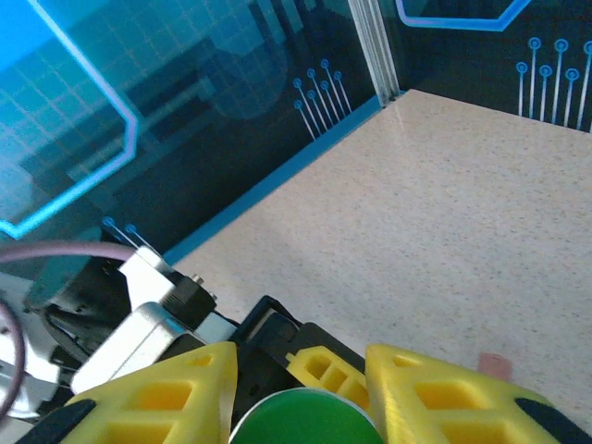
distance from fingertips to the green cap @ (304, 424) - 16 millimetres.
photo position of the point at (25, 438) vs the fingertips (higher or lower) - Lower.
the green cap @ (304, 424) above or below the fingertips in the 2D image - Below.
